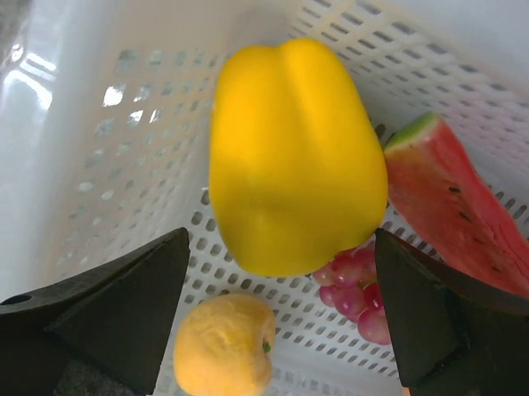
Of two statements, 'the white basket at pixel 111,70 is left of the centre' and 'the white basket at pixel 111,70 is right of the centre', which is false, the first or the second?
=> the second
Say the white basket at pixel 111,70 is blown leftward. Does it drift toward the edge or the middle of the image?
=> the edge
